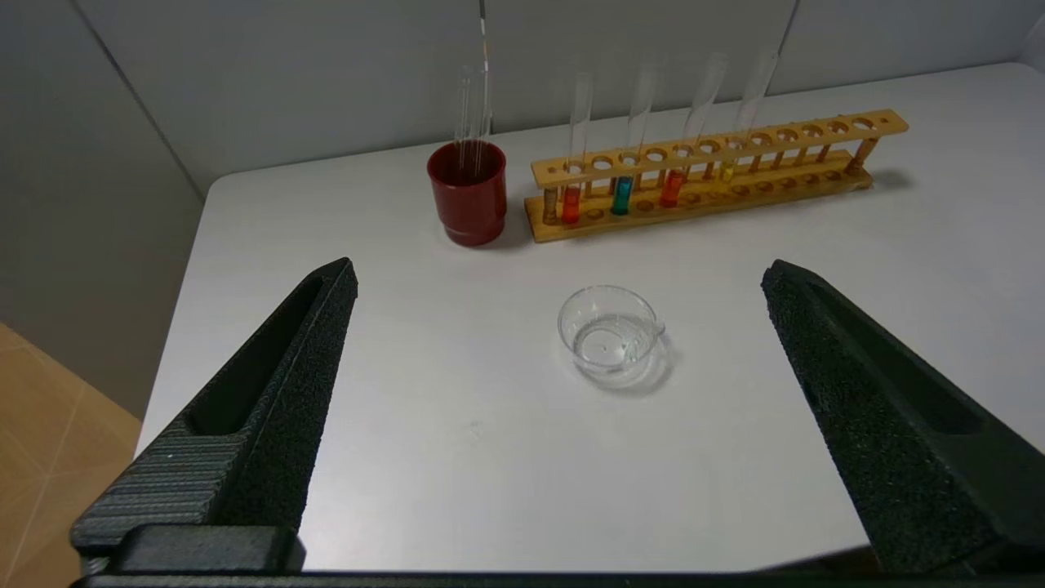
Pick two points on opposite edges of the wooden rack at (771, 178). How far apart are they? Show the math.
Actual span ≈ 38.9 cm
Edges: (525, 204), (873, 149)
Apparent span = sqrt((873 - 525)^2 + (204 - 149)^2) = 352 px
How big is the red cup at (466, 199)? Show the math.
Actual span ≈ 10.9 cm
Edges: (466, 142), (466, 245)
Apparent span = 245 - 142 = 103 px
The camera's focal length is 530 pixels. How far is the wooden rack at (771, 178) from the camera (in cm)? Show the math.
Depth = focal length * actual span / apparent span = 530 * 38.9 / 352 = 58.6 cm
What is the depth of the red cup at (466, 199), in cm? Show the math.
Depth = focal length * actual span / apparent span = 530 * 10.9 / 103 = 56.1 cm
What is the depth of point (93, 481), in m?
1.322
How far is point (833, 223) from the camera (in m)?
0.576
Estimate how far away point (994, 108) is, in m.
0.690
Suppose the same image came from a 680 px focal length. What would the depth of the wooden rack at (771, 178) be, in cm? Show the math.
Depth = focal length * actual span / apparent span = 680 * 38.9 / 352 = 75.1 cm
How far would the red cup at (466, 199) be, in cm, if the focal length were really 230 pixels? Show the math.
Depth = focal length * actual span / apparent span = 230 * 10.9 / 103 = 24.3 cm
